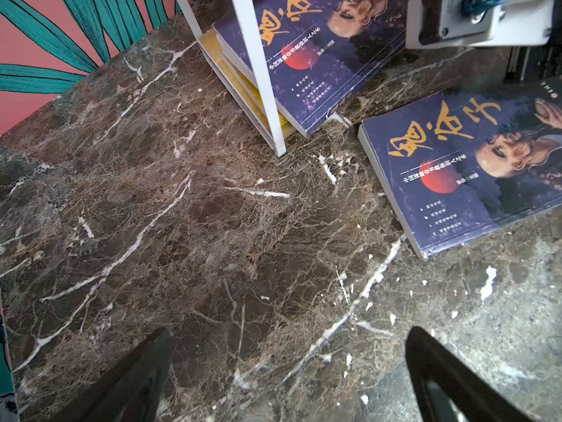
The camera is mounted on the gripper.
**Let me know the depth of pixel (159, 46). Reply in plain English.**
The estimated depth of pixel (159, 46) from the camera is 39.8 centimetres.

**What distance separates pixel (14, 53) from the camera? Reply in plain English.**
Relative to the camera, pixel (14, 53) sits at a depth of 35.2 centimetres.

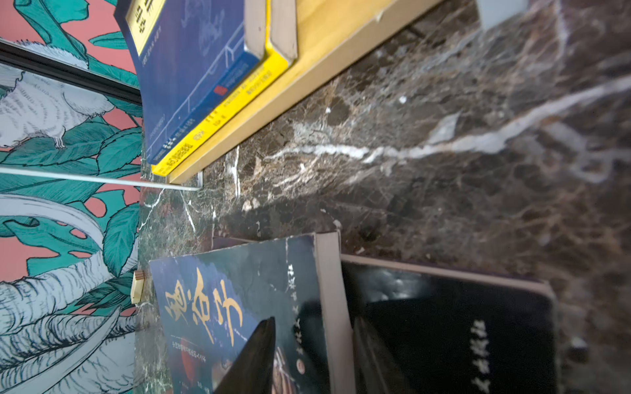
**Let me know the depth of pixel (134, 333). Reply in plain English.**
The estimated depth of pixel (134, 333) from the camera is 53.4 centimetres.

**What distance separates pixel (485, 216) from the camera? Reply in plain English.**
Relative to the camera, pixel (485, 216) sits at a depth of 8.1 centimetres.

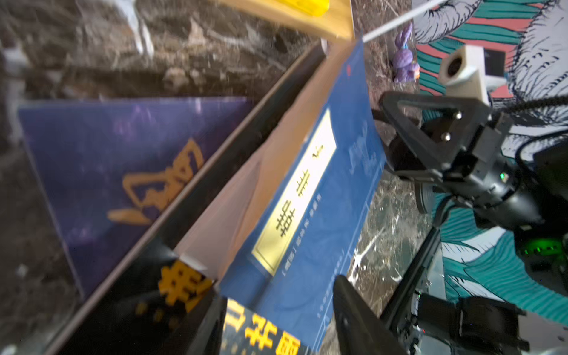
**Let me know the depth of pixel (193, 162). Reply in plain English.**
The estimated depth of pixel (193, 162) from the camera is 10.4 centimetres.

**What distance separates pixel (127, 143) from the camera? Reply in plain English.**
Relative to the camera, pixel (127, 143) sits at a depth of 8.3 centimetres.

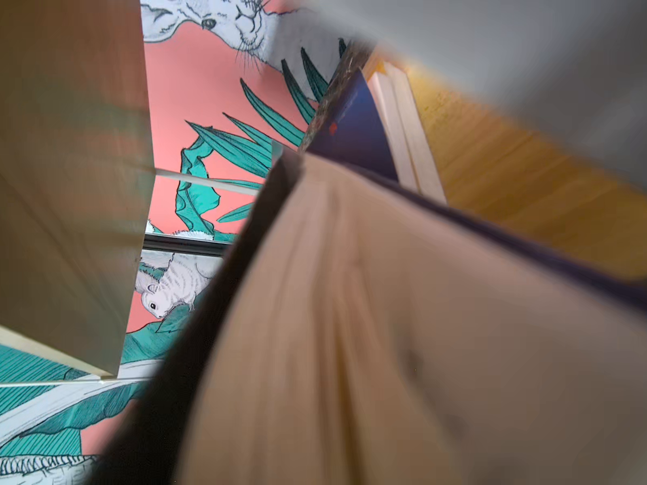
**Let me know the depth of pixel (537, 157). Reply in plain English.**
The estimated depth of pixel (537, 157) from the camera is 10.6 centimetres.

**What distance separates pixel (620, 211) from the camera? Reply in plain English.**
Relative to the camera, pixel (620, 211) sits at a depth of 8.6 centimetres.

